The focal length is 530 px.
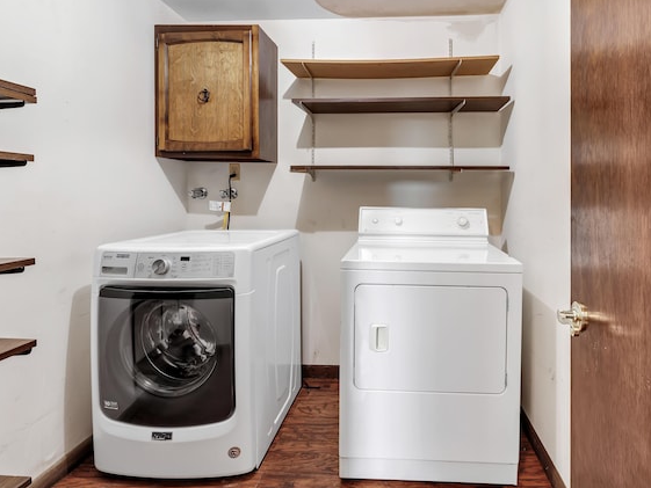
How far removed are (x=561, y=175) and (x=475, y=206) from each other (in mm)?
1142

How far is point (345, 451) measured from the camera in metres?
2.00

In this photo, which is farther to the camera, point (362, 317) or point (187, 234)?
point (187, 234)

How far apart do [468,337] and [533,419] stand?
0.71 meters

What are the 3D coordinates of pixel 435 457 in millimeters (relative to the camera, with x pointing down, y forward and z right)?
(795, 1968, 411)

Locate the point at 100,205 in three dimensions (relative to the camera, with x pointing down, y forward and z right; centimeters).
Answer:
(-16, 228, -96)

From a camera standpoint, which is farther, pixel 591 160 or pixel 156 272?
pixel 156 272

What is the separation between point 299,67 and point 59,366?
183 cm

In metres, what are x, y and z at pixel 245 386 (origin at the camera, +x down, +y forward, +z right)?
(0.54, 2.00, -0.30)

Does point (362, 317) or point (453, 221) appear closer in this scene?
point (362, 317)

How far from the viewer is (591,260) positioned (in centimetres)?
93

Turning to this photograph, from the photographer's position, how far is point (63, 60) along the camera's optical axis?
2022mm

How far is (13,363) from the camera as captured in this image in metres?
1.79

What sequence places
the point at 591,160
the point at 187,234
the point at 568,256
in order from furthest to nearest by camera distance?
the point at 187,234
the point at 568,256
the point at 591,160

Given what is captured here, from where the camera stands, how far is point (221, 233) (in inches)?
108

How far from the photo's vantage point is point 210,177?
3177 millimetres

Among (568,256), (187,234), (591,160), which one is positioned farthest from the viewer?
(187,234)

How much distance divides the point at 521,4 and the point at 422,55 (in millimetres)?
675

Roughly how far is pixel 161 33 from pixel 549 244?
2.14 metres

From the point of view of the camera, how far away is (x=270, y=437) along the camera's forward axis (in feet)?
7.56

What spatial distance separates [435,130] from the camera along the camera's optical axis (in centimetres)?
302

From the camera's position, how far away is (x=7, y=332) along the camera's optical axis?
177 centimetres

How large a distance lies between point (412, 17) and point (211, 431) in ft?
7.88
